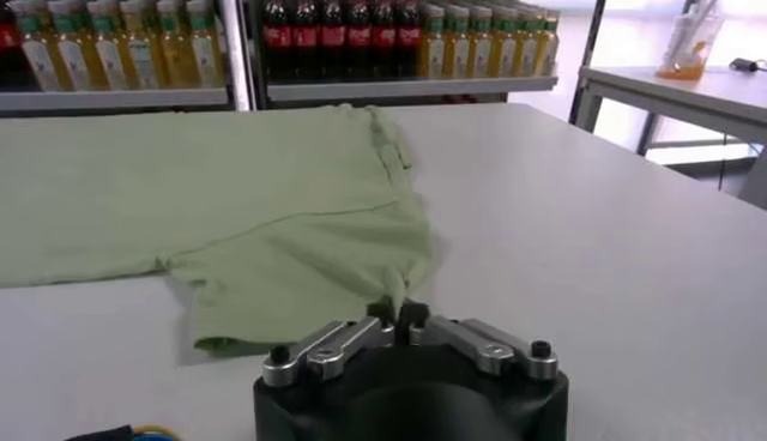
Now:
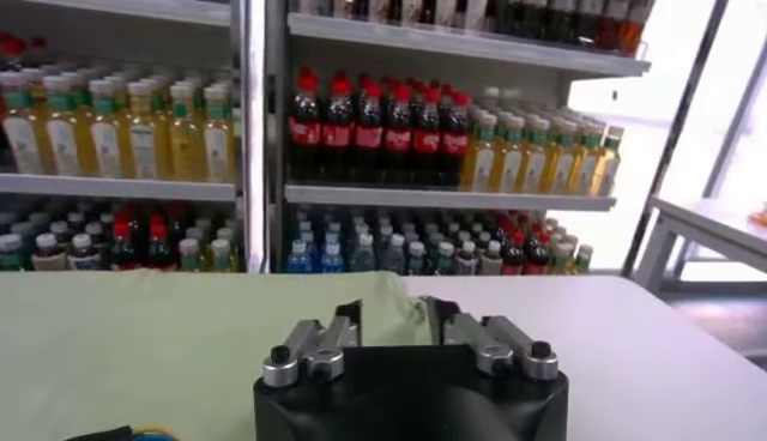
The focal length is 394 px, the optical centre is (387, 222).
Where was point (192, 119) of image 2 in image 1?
[179, 31]
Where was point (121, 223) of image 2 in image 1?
hidden
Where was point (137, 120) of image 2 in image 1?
[133, 37]
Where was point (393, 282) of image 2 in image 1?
[345, 107]
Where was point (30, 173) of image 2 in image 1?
[52, 90]
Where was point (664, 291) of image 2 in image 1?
hidden
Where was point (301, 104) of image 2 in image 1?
[271, 11]
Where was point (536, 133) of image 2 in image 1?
[480, 21]
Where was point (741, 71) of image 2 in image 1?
out of view
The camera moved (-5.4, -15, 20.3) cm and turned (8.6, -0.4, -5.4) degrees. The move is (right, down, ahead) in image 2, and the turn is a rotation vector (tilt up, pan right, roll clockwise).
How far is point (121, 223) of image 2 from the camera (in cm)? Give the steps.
Same point in image 1: hidden, so can't triangulate
Depth ~ 89.5 cm
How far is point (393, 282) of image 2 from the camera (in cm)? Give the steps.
Same point in image 1: (345, 107)
Lens distortion: small
With the camera's turn undone = (345, 107) rotated by (-8.6, 0.4, 5.4) degrees = (357, 166)
Parallax in y = 166 - 282 = -116 px
Pixels from centre = 166 - 222 = -56 px
Depth = (focal length * move down - pixels from centre * move ahead) / parallax = (394 * (-15) - (-56) * 20.3) / (-116) = (-5910 - (-1136.8)) / (-116) = -4773.2 / (-116) = 41.1 cm
